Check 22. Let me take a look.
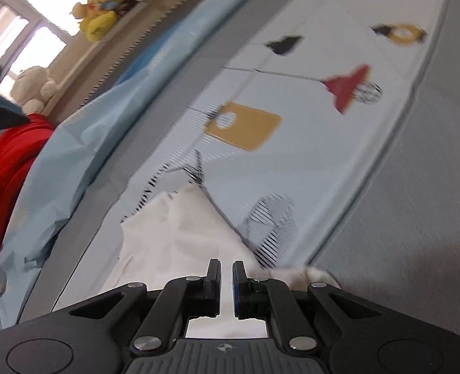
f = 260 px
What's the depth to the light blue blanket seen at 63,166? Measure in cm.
50.5 cm
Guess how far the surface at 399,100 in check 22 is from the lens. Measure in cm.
20.9 cm
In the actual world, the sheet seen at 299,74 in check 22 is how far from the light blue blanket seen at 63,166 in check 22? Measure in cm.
50.9 cm
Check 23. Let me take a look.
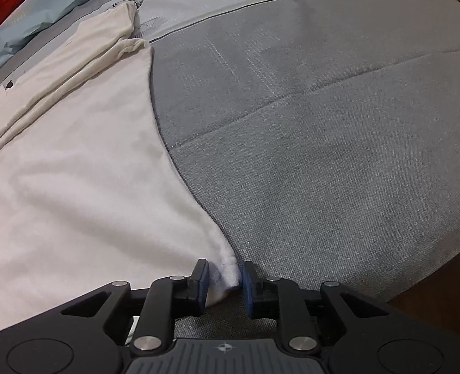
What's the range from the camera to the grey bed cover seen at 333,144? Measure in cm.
19.0 cm
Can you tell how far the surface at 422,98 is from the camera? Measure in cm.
19.3 cm
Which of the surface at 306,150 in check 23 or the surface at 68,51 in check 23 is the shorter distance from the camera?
The surface at 306,150 in check 23
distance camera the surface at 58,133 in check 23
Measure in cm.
26.2 cm
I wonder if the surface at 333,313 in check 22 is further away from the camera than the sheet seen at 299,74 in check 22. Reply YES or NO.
NO
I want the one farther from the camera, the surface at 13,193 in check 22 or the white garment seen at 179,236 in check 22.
The surface at 13,193 in check 22
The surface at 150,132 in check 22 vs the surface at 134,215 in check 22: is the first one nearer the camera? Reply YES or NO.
NO
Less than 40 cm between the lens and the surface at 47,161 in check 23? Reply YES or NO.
YES
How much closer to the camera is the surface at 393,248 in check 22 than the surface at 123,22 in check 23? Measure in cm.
16.4 cm
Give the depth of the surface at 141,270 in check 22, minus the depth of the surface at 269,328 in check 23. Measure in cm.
16.7 cm
